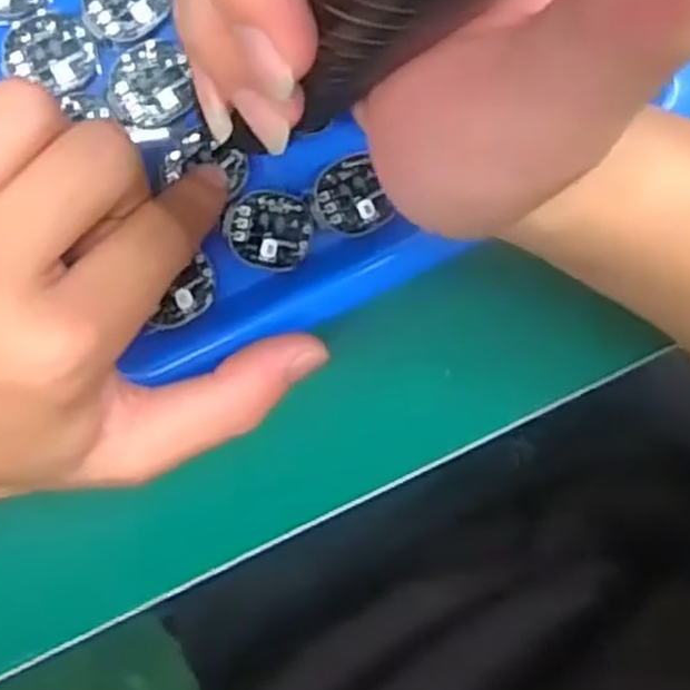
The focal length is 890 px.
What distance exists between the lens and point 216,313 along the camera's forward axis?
28.0 cm

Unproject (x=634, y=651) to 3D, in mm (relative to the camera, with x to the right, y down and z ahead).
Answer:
(102, 108, 347)

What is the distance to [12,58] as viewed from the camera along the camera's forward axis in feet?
0.835

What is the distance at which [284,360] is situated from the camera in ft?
0.806

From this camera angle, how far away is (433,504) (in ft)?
1.599

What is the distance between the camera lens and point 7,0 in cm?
25.3

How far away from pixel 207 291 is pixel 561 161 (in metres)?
0.160

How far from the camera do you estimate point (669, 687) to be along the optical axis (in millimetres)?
316

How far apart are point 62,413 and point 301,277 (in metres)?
0.098

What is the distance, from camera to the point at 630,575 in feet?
1.359

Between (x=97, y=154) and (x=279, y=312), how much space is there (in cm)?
9.1

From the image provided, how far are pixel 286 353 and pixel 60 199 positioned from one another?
77 millimetres

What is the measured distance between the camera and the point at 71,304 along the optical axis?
0.665 ft

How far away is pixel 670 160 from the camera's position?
222 millimetres

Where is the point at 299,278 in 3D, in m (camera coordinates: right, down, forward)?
(-0.015, -0.022, 0.283)

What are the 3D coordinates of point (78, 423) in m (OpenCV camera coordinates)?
(-0.066, 0.019, 0.220)
